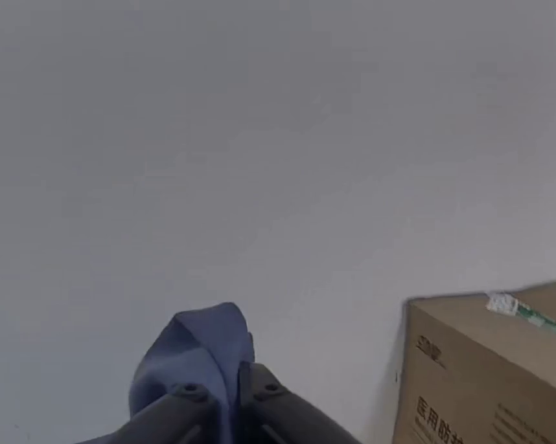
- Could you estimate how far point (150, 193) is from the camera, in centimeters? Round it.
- About 70cm
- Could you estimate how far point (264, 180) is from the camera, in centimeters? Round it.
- About 74cm
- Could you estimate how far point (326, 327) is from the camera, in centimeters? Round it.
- About 77cm
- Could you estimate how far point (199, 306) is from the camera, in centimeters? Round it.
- About 73cm
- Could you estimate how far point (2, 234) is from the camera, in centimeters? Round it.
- About 65cm
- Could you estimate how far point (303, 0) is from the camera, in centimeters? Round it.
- About 73cm
